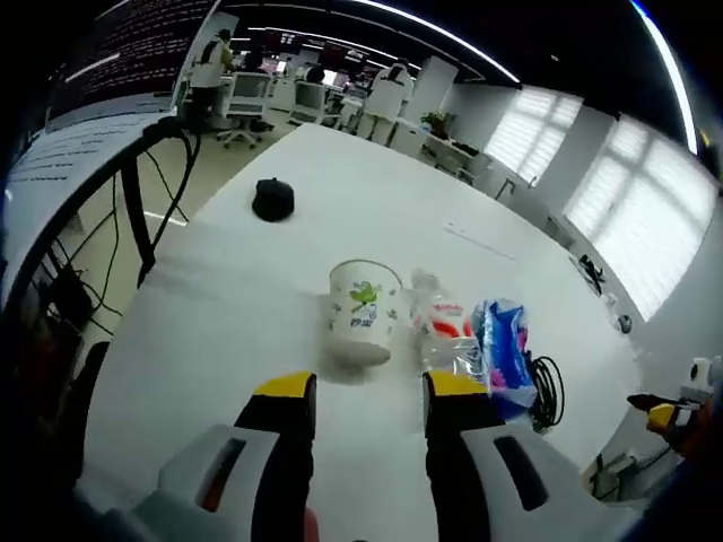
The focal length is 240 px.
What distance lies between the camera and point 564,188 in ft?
7.323

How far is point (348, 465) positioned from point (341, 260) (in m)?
0.239

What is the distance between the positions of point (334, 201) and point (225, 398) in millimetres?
360

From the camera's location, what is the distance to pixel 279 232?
30.4 cm

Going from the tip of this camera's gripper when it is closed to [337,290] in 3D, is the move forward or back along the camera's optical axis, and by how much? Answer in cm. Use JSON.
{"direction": "forward", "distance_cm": 8.3}

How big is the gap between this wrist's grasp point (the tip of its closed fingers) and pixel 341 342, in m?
0.060

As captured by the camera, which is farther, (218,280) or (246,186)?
(246,186)

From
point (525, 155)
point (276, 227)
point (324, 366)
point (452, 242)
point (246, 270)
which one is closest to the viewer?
point (324, 366)

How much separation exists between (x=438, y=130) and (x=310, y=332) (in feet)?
12.786

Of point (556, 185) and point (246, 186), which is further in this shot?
point (556, 185)

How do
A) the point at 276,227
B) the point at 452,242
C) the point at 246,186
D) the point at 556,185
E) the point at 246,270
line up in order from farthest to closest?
the point at 556,185 → the point at 452,242 → the point at 246,186 → the point at 276,227 → the point at 246,270

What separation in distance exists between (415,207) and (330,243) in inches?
11.54

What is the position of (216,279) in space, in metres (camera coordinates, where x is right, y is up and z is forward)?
(-0.162, -0.011, 0.215)

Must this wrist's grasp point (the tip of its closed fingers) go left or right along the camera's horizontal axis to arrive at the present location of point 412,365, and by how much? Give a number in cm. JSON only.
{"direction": "right", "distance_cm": 4.8}

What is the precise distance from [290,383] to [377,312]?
0.359ft

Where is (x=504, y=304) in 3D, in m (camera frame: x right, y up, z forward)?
(0.186, -0.048, 0.290)

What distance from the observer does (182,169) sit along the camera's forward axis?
4.916ft

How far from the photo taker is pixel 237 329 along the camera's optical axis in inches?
7.48

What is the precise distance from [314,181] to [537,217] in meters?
1.936

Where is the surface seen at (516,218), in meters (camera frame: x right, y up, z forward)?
(0.777, 0.268, 1.067)

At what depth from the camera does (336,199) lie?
1.396ft

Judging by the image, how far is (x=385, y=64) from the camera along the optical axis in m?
3.905

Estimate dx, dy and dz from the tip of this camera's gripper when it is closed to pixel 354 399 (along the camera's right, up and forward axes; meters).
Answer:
(-0.011, -0.063, 0.063)

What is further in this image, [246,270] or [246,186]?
[246,186]

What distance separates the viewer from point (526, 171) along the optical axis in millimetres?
2952

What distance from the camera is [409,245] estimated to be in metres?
0.404

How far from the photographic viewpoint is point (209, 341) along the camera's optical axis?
169 mm
